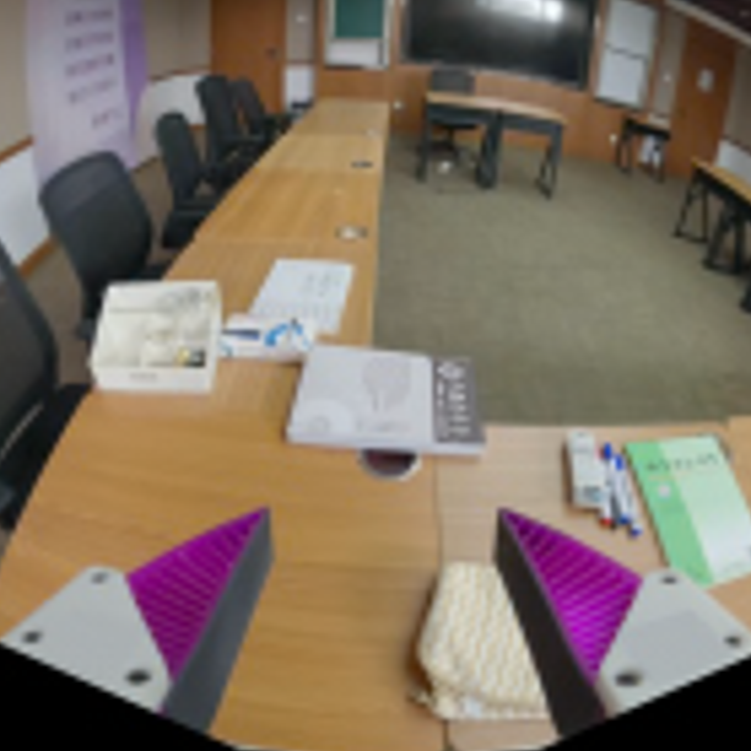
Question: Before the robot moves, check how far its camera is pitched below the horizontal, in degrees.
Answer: 42 deg

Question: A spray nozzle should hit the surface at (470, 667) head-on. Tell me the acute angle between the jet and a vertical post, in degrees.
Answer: 2 deg

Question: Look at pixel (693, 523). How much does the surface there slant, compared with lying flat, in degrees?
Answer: 1 deg

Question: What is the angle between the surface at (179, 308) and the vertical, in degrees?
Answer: 63 deg

